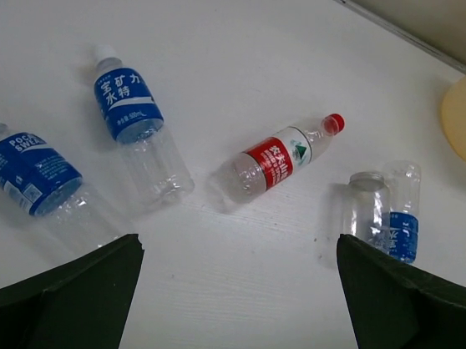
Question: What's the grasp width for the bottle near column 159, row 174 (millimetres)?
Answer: around 63 millimetres

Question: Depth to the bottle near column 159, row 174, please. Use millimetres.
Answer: around 424 millimetres

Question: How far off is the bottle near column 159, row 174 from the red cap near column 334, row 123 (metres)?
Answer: around 0.278 metres

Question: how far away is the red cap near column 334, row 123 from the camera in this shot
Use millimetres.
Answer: around 510 millimetres

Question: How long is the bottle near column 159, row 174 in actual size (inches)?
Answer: around 8.4 inches

